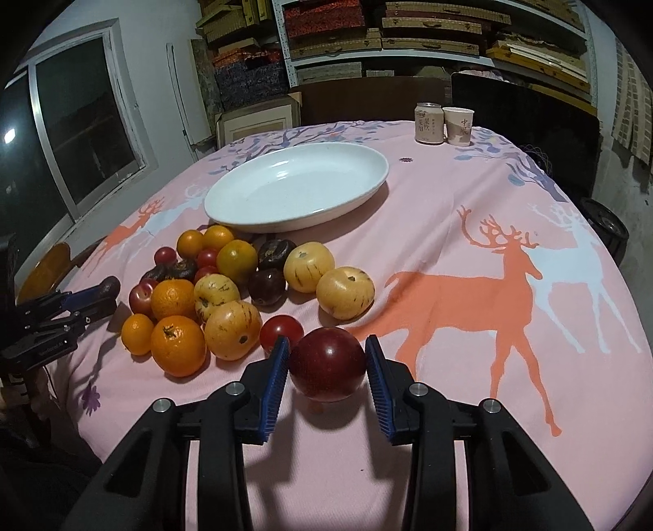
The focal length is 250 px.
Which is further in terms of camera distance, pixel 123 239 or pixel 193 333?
pixel 123 239

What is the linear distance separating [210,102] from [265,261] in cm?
184.7

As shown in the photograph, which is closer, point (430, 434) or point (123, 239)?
point (430, 434)

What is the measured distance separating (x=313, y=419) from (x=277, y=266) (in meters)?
0.132

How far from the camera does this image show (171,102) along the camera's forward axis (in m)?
1.056

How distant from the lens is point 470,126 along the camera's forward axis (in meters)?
0.404

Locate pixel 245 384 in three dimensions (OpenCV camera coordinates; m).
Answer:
(-0.028, 0.036, 0.076)

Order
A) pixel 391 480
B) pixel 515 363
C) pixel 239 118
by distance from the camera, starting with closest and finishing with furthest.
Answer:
pixel 391 480 → pixel 515 363 → pixel 239 118

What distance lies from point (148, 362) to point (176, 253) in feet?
0.543

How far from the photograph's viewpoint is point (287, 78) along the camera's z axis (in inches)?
47.38

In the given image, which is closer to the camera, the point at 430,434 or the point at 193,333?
the point at 430,434

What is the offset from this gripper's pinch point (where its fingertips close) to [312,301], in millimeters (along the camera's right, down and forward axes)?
(-13, -18, 68)

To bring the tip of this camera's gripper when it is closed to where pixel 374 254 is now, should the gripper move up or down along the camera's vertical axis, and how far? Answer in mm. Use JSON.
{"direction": "up", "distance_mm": 58}

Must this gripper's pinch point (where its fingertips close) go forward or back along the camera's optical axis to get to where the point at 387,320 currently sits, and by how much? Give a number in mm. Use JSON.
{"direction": "forward", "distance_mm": 47}

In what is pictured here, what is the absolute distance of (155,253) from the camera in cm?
25.8

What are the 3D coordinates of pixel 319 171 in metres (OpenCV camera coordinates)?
(-0.014, -0.171, 0.376)

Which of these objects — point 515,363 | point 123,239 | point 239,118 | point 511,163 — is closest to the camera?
point 515,363

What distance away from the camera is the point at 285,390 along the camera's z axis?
0.148 m

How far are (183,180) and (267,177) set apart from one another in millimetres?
278

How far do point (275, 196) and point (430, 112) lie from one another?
14.62 inches

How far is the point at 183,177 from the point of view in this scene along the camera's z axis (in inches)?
20.72

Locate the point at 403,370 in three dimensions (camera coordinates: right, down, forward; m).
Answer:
(0.028, 0.034, 0.087)

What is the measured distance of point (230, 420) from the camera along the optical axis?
6.0 centimetres

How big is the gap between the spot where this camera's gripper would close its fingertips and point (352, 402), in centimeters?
4.0

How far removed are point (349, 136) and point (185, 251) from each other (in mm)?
466

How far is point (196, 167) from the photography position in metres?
0.570

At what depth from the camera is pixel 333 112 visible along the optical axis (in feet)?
4.028
